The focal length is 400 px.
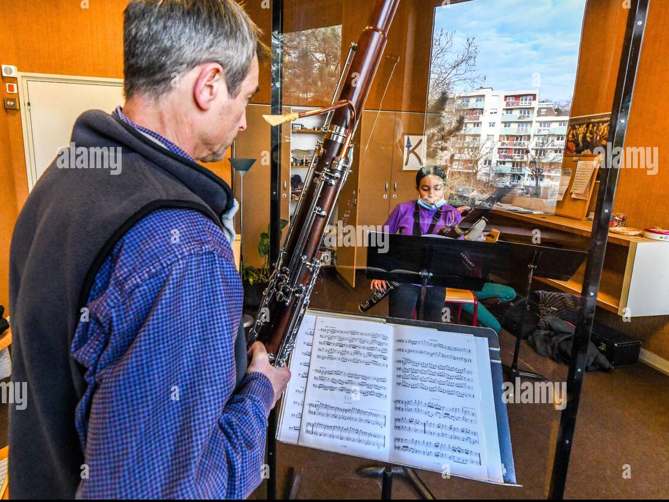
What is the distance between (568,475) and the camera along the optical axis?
7.02 ft

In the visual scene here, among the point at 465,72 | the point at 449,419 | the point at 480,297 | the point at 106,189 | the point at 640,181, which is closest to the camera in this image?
the point at 106,189

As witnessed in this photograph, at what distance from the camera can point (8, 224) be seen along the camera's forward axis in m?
3.82

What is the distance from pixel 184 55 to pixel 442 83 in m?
1.74

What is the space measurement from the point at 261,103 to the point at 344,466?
4426 mm

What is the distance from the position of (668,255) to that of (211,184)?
377 centimetres

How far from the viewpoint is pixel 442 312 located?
266cm

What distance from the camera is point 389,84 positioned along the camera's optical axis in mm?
2351

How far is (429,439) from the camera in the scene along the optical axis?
1.07 meters

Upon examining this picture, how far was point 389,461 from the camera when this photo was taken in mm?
1068

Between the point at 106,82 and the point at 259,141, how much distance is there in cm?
175

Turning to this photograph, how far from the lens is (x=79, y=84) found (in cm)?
395

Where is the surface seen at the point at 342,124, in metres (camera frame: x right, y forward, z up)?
(0.02, 1.09, 0.34)

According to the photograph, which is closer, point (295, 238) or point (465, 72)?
point (295, 238)

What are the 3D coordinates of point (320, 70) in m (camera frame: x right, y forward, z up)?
(-0.09, 2.78, 1.22)

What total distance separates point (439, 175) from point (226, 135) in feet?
5.32

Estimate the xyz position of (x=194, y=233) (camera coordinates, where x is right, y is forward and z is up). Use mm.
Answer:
(-199, 589, 24)

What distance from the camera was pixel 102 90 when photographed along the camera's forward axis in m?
4.01

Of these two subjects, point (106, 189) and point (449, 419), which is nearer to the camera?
point (106, 189)

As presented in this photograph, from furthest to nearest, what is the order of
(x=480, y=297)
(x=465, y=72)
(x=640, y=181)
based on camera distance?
(x=640, y=181), (x=480, y=297), (x=465, y=72)

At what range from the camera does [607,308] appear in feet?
11.2

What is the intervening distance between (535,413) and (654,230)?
189 cm
